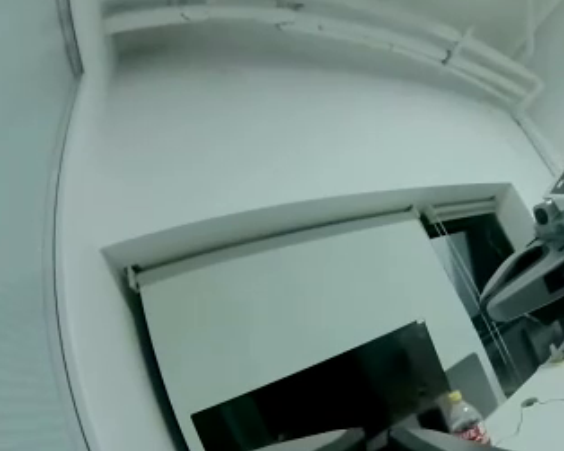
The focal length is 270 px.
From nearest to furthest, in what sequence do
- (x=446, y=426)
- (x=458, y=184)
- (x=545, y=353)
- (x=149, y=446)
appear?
(x=446, y=426) → (x=149, y=446) → (x=545, y=353) → (x=458, y=184)

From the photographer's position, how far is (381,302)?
1013 millimetres

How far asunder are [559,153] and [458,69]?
1.498 meters

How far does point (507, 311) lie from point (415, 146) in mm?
1461

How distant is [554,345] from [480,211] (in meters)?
1.048

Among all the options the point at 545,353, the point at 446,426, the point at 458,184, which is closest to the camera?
the point at 446,426

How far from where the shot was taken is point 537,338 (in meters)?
0.736

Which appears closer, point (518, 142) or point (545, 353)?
point (545, 353)

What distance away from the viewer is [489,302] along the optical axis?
18.5cm

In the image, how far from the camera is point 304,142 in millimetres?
1254

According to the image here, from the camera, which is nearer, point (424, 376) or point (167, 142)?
point (424, 376)

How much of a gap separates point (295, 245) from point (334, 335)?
1.291ft

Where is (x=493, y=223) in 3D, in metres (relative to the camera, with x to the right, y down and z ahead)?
(1.472, -0.091, 1.572)

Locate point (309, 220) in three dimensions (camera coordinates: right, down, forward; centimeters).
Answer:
(11.4, -2.4, 116.4)

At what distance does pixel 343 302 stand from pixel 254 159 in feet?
2.206

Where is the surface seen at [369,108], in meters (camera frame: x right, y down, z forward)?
(0.461, -0.697, 1.532)

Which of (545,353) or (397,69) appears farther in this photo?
(397,69)

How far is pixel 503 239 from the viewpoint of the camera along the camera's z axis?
150.4 centimetres

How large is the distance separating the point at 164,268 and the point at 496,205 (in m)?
2.033

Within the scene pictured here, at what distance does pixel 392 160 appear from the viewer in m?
1.299

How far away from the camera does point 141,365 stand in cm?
86.4

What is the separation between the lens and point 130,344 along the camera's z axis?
0.851m

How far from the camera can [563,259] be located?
0.464 feet
